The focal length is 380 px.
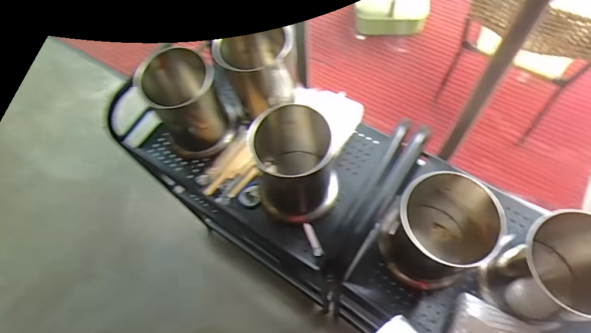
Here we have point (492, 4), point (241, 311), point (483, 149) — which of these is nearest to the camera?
point (492, 4)

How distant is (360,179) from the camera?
736mm

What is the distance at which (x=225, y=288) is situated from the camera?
1.239m

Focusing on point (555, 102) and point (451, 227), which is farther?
point (555, 102)

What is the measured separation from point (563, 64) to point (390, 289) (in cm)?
93.7

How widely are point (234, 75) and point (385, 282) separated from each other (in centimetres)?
45.4

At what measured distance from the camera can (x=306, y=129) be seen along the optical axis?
0.619m

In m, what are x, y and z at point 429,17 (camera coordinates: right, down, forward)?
(0.563, -0.627, 1.589)

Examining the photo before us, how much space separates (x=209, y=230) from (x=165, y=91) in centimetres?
70.4

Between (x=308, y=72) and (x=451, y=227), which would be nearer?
(x=451, y=227)

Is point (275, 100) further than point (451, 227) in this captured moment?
Yes

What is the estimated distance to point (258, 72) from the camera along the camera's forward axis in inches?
27.28

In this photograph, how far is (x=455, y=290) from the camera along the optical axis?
2.056 ft

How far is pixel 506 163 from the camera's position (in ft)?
4.493

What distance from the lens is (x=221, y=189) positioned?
0.750 metres

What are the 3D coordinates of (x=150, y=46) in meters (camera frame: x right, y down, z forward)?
(-0.800, -0.661, 2.085)

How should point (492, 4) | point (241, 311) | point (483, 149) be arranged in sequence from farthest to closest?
point (483, 149) → point (241, 311) → point (492, 4)

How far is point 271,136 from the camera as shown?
2.052 ft

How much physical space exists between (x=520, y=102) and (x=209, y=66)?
116.6cm

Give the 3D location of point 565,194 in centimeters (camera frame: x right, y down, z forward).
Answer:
(96.0, 10.1, 134.5)

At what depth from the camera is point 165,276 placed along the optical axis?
1175mm

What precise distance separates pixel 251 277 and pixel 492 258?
33.44 inches

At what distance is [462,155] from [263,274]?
2.667 feet
